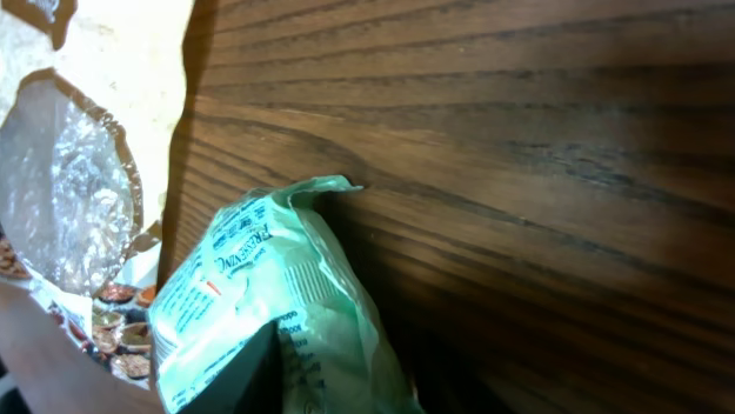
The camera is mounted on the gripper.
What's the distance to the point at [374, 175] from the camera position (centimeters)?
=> 9.9 cm
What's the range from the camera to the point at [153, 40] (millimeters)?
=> 121 mm
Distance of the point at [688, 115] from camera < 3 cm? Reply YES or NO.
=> NO
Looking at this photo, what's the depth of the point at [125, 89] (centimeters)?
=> 13.1 cm
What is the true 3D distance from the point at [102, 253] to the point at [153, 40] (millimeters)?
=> 96 mm
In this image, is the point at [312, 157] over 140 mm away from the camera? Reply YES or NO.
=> NO
